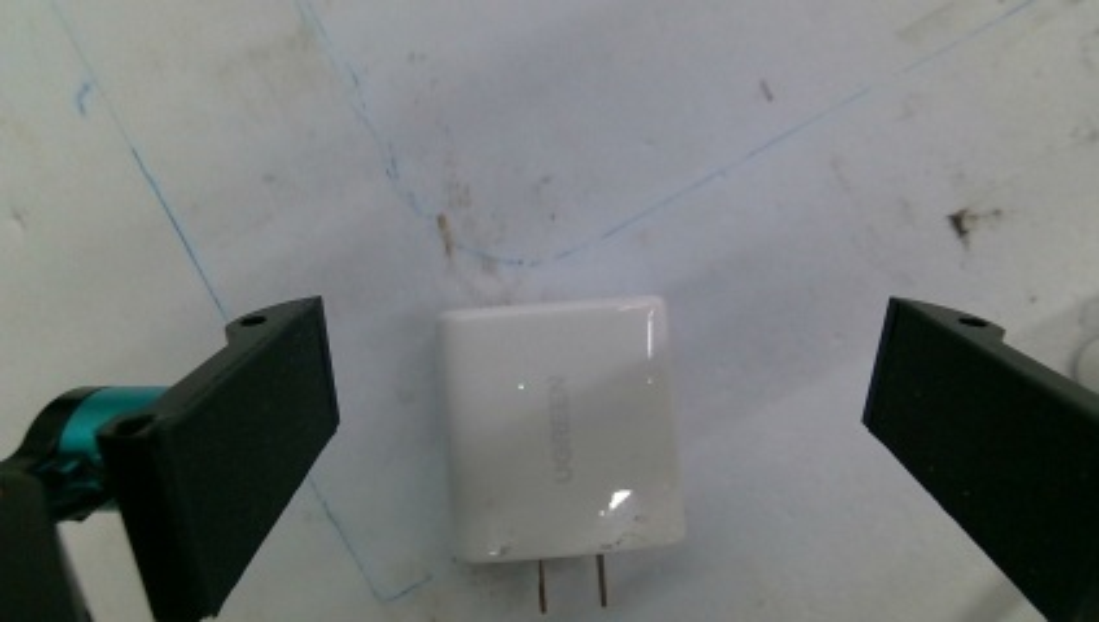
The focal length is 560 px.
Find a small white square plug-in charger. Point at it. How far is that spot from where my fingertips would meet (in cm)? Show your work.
Where the fingertips would meet: pixel (600, 343), depth ≈ 11.2 cm
Small white square plug-in charger: pixel (555, 369), depth ≈ 10.8 cm
Ahead = object depth - fingertip depth = 10.8 - 11.2 = -0.4 cm
Right of the fingertips ≈ -0.9 cm
Down from the fingertips ≈ 0.5 cm
Distance = √(ahead² + right² + down²) = √((-0.4)² + (-0.9)² + 0.5²) = 1.1 cm
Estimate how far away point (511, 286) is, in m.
0.135
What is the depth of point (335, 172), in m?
0.136
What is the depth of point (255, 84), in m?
0.138
